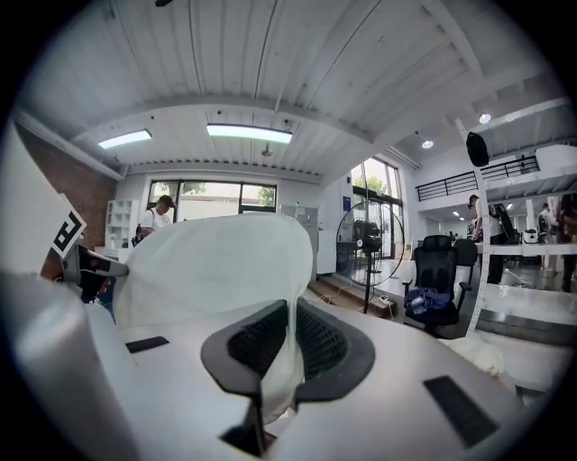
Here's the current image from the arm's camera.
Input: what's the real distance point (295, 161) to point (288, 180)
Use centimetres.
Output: Roughly 70.9 cm.
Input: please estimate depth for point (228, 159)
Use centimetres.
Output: The camera is 306.4 cm from point (228, 159).
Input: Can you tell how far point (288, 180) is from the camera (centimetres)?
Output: I'd estimate 393.0 cm.
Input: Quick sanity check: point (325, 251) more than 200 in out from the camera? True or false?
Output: False
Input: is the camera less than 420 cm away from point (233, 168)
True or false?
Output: True
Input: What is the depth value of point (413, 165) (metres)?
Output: Roughly 6.052 m.
